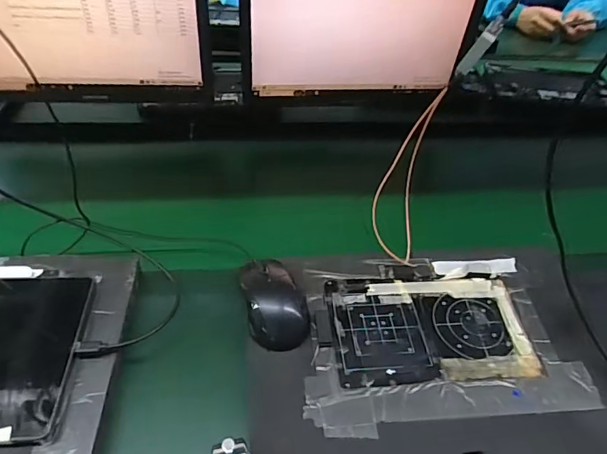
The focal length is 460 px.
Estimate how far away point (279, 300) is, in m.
0.478
